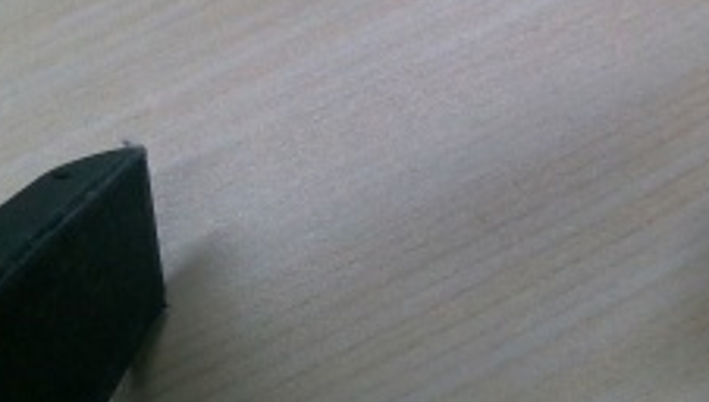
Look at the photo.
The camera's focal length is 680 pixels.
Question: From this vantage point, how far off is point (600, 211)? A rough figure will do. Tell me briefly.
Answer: About 10 cm from the camera.

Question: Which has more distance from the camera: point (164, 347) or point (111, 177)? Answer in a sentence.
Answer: It would be point (164, 347).

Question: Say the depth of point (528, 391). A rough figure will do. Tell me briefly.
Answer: Close to 10 cm.

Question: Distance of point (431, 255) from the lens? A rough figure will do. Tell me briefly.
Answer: Close to 10 cm.

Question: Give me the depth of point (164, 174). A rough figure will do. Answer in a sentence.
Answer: The depth is 11 cm.

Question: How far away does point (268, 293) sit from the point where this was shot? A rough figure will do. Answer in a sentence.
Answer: The camera is 10 cm from point (268, 293).

